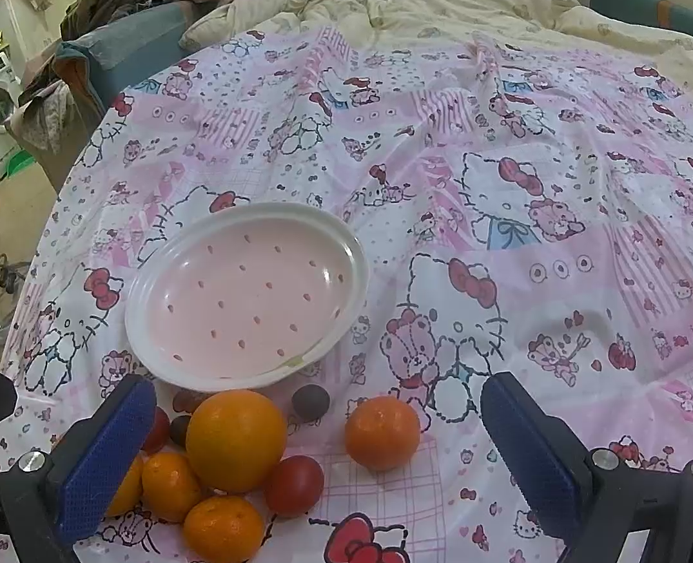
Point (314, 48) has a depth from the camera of 60.4 centimeters.
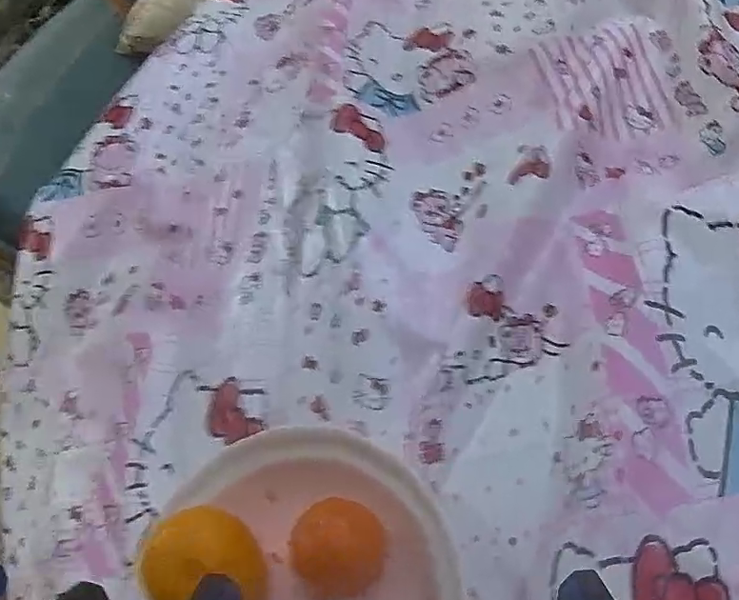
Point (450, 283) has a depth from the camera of 31.7 centimeters.
